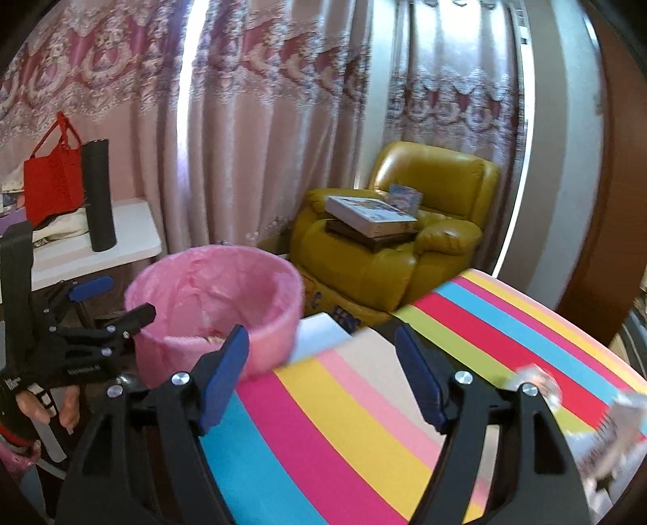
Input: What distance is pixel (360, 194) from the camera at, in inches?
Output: roughly 55.0 in
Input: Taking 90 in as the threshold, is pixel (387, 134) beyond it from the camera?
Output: no
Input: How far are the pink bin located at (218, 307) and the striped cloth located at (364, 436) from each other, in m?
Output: roughly 0.331 m
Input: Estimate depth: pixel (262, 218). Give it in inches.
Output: roughly 50.8 in
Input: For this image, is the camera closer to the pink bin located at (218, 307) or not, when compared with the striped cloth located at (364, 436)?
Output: no
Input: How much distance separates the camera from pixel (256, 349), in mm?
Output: roughly 223 mm
